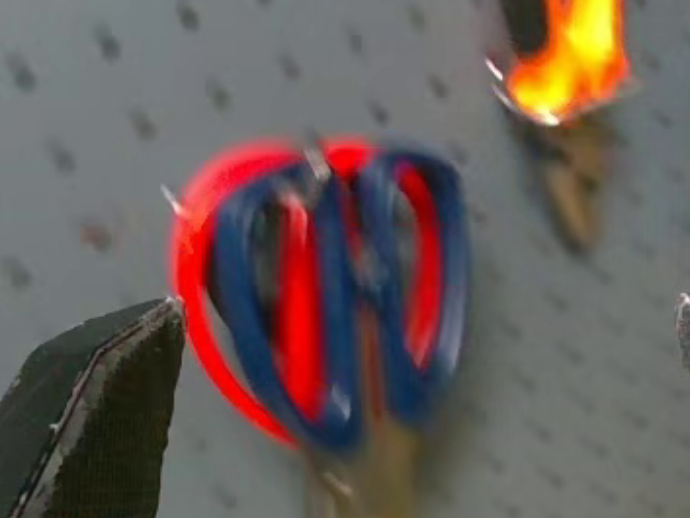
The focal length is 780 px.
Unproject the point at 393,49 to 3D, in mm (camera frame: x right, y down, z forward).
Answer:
(15, -67, 248)

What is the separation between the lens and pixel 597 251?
30.0cm

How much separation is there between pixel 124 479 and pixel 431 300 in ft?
0.515

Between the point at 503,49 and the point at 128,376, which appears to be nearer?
the point at 128,376

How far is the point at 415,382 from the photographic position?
214 millimetres

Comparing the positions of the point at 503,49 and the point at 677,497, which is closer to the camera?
the point at 503,49

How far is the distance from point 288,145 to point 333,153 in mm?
38

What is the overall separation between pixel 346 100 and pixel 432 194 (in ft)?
0.149

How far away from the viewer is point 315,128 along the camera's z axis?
9.49 inches

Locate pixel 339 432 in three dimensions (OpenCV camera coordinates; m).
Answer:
(-0.002, 0.044, 0.197)

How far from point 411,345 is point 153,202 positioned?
0.085 metres

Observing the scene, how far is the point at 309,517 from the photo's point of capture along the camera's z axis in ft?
0.881

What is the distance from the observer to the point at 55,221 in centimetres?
21.4

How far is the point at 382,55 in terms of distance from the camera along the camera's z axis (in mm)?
246

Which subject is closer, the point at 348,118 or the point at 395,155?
the point at 395,155

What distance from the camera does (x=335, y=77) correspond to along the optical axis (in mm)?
241

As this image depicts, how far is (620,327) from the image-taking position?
12.38 inches

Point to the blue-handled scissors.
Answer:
(413, 272)
